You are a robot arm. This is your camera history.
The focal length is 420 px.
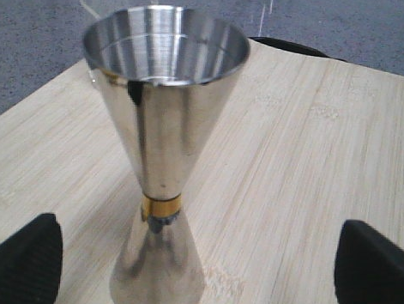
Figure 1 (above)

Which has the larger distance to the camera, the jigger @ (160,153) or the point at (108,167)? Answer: The point at (108,167).
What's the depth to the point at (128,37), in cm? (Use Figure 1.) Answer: 13.1 cm.
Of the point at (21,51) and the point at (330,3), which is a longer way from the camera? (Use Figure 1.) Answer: The point at (330,3).
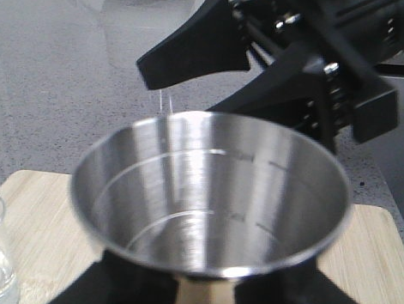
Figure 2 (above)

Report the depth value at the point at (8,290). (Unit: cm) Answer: 22.5 cm.
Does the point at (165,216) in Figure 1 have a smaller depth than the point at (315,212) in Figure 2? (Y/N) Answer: N.
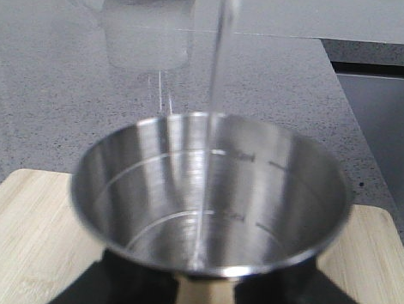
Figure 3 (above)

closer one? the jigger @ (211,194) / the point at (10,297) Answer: The jigger @ (211,194).
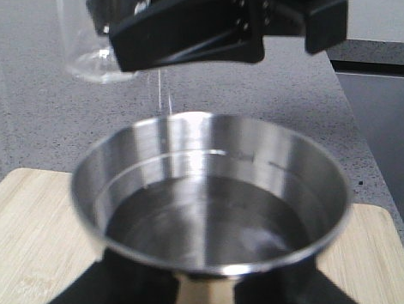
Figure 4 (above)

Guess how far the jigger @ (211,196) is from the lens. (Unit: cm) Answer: 13.2 cm.
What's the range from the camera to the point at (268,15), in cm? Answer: 19.9 cm.
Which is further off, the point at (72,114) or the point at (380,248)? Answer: The point at (72,114).
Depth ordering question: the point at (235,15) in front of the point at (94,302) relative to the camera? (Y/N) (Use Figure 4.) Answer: N.
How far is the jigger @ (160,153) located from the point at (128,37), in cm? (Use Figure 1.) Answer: 3.9 cm.
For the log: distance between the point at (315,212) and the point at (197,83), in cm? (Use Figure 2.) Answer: 43.3 cm.
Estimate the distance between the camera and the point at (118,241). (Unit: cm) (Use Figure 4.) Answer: 11.1 cm.
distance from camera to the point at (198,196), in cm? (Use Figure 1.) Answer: 23.1 cm.
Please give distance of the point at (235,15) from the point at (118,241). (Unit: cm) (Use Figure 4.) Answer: 13.8 cm.
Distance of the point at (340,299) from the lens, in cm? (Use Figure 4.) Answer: 7.5 cm.
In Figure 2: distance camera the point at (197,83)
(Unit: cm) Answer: 53.0 cm.
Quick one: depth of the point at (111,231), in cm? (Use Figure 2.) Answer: 11.5 cm.
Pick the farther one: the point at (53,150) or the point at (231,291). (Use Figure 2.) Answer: The point at (53,150).
